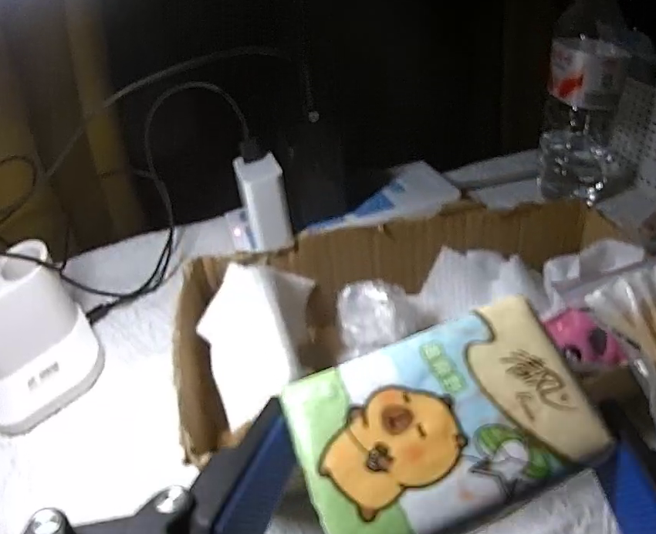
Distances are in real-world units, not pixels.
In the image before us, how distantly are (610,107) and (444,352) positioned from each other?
0.343 meters

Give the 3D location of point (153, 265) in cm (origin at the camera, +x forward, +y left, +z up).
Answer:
(37.4, 14.6, 0.2)

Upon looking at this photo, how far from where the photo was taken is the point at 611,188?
418 millimetres

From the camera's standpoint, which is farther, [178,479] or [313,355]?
[313,355]

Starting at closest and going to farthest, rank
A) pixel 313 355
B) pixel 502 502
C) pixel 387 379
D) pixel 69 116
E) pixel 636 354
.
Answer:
pixel 502 502, pixel 387 379, pixel 636 354, pixel 313 355, pixel 69 116

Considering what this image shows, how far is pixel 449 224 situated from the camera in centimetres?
27.8

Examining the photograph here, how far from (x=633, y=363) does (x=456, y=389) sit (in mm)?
84

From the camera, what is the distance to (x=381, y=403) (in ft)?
0.319

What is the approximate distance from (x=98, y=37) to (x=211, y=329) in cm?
35.5

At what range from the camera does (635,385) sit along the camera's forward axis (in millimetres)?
205

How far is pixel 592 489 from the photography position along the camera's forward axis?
7.74 inches

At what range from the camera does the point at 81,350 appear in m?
0.299

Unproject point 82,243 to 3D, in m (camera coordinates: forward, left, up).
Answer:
(0.518, 0.301, 0.029)

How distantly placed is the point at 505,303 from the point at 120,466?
0.239m

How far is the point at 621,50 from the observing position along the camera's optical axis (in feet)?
0.992

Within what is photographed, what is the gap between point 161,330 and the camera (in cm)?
32.4

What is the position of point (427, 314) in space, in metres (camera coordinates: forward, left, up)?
(0.282, -0.060, -0.029)

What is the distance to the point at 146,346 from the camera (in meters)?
0.313

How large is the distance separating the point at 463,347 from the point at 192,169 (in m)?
0.497

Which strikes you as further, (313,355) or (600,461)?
(313,355)

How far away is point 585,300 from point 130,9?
489 mm

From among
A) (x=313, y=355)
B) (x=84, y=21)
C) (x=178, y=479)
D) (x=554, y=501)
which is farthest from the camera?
(x=84, y=21)

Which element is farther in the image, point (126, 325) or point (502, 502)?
point (126, 325)
